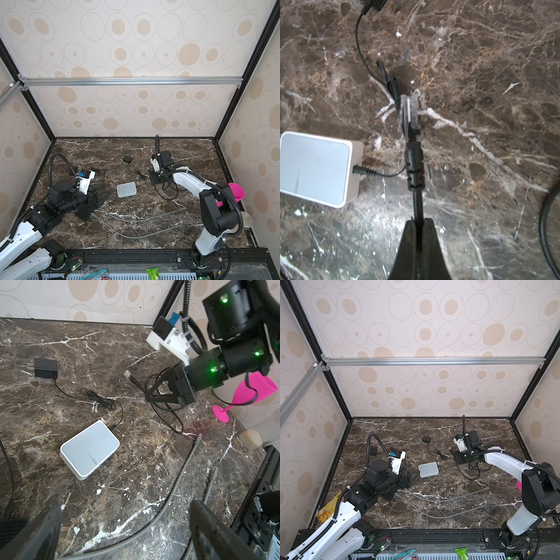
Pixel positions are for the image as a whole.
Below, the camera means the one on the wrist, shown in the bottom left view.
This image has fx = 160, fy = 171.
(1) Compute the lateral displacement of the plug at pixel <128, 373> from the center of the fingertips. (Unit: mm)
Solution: Right by 14 mm
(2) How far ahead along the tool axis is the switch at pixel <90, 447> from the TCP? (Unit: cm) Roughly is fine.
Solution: ~19 cm
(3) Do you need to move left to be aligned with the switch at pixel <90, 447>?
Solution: Yep
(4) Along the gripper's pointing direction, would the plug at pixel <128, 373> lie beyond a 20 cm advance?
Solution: Yep
